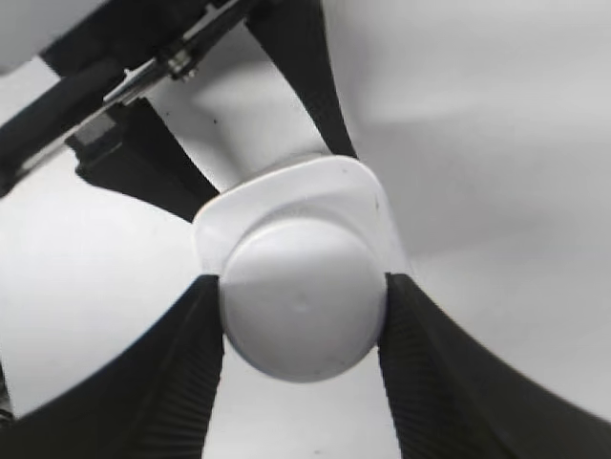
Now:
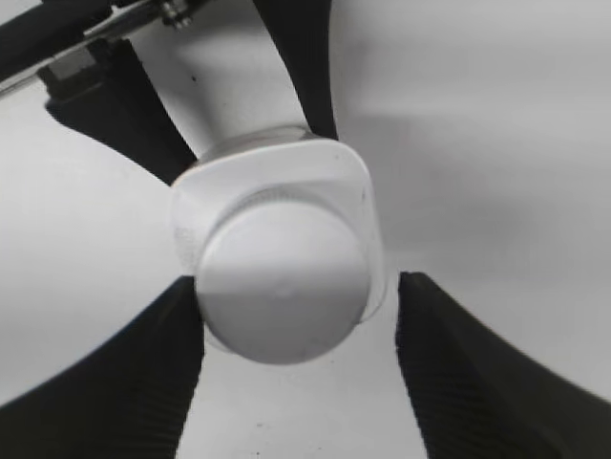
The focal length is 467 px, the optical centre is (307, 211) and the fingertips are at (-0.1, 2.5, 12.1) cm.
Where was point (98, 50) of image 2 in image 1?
[117, 112]
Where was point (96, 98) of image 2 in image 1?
[119, 157]
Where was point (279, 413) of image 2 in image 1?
[333, 439]
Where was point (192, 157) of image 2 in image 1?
[215, 194]
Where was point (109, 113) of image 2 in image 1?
[132, 169]
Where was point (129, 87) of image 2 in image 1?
[149, 142]
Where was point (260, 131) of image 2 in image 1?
[281, 161]
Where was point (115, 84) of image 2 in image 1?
[134, 142]
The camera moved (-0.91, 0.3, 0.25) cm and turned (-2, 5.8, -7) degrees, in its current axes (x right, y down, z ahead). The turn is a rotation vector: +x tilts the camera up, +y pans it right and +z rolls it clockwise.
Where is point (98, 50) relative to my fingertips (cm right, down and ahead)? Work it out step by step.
Match in image 1: (117, 112)
Lens distortion: small
Without the rotation = (117, 112) rotated by (2, -5.8, 7) degrees = (73, 63)
Disparity in x = 73 - 98 = -25 px
Pixels from centre = 73 - 307 = -234 px
Depth = (focal length * move right - pixels from centre * move ahead) / disparity = (467 * (-0.91) - (-234) * 0.25) / (-25) = (-424.97 - (-58.5)) / (-25) = -366.47 / (-25) = 14.7 cm
Right of the camera = (x - centre x) * depth / focal length = (98 - 307) * 14.7 / 467 = -6.6 cm
Down from the camera = (y - centre y) * depth / focal length = (50 - 211) * 14.7 / 467 = -5.1 cm
From the fingertips = (right, down, depth) - fingertips = (-6.6, -5.1, 14.7) - (-0.1, 2.5, 12.1) = (-6.5, -7.6, 2.6) cm
Is that point where the fingertips would close? no
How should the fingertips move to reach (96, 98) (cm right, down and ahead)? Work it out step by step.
Match in image 1: (119, 157)
Lens distortion: small
Without the rotation = (119, 157) rotated by (2, -5.8, 7) degrees = (70, 111)
Disparity in x = 70 - 96 = -26 px
Pixels from centre = 70 - 307 = -237 px
Depth = (focal length * move right - pixels from centre * move ahead) / disparity = (467 * (-0.91) - (-237) * 0.25) / (-26) = (-424.97 - (-59.25)) / (-26) = -365.72 / (-26) = 14.1 cm
Right of the camera = (x - centre x) * depth / focal length = (96 - 307) * 14.1 / 467 = -6.4 cm
Down from the camera = (y - centre y) * depth / focal length = (98 - 211) * 14.1 / 467 = -3.4 cm
From the fingertips = (right, down, depth) - fingertips = (-6.4, -3.4, 14.1) - (-0.1, 2.5, 12.1) = (-6.3, -5.9, 2.0) cm
Is that point where the fingertips would close? no
